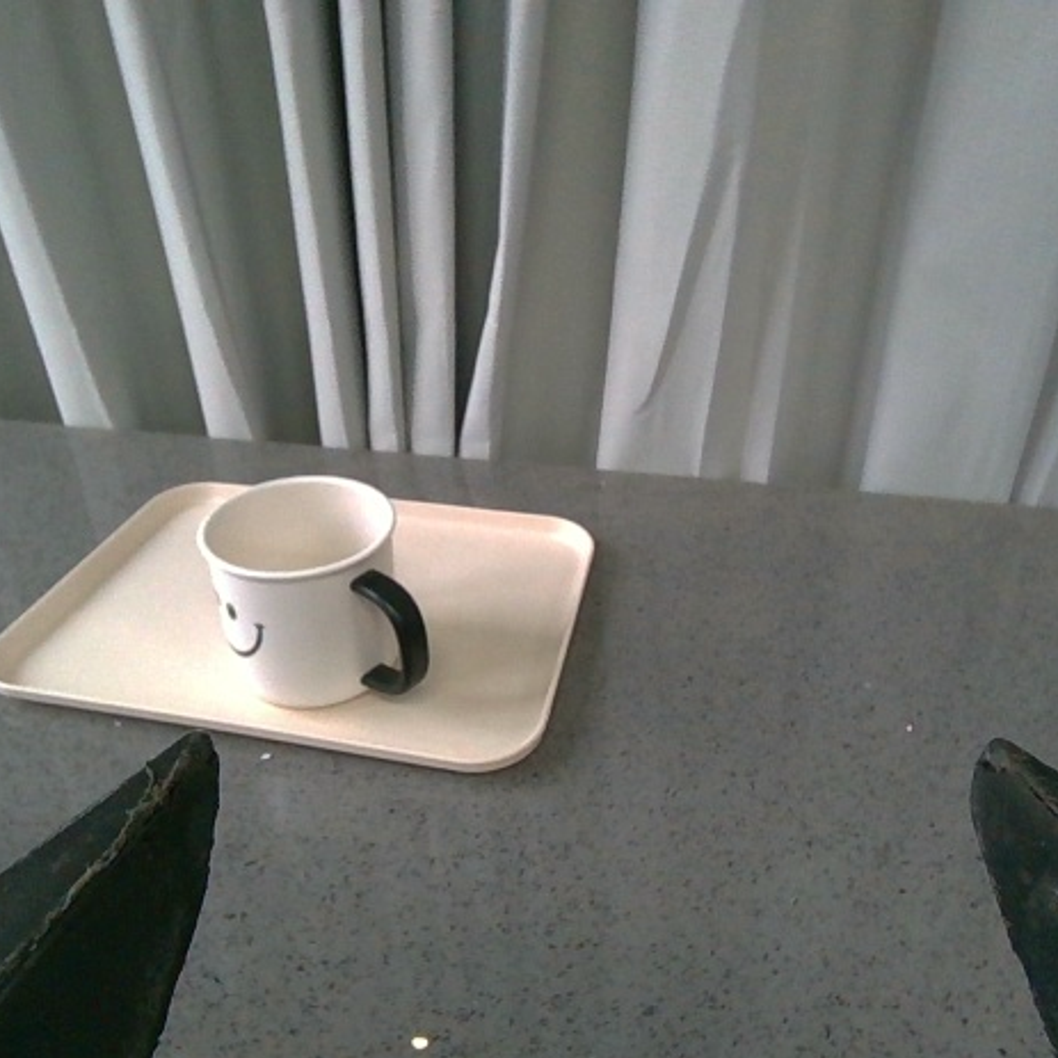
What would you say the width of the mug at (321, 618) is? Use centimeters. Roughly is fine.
8 cm
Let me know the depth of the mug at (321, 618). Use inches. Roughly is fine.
16 in
